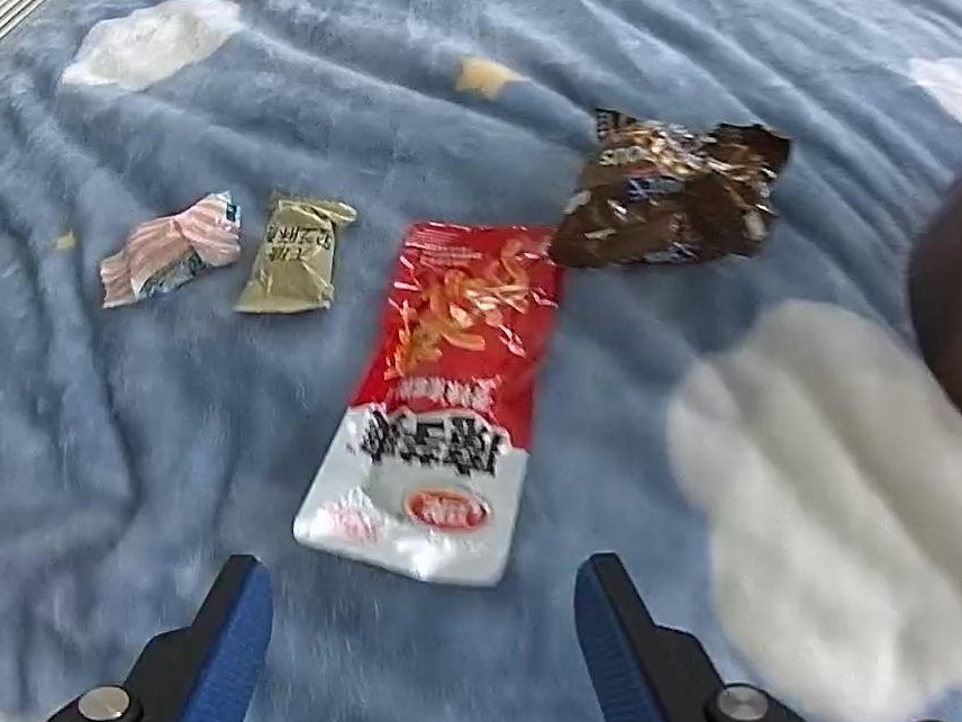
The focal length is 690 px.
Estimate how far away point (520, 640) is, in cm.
18.7
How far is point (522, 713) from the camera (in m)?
0.176
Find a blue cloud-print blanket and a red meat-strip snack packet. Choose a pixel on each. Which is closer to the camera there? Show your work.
Blue cloud-print blanket: pixel (389, 9), depth: about 37.4 cm
Red meat-strip snack packet: pixel (420, 477), depth: about 21.4 cm
Depths: 21.4 < 37.4
Closer: red meat-strip snack packet
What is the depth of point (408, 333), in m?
0.243
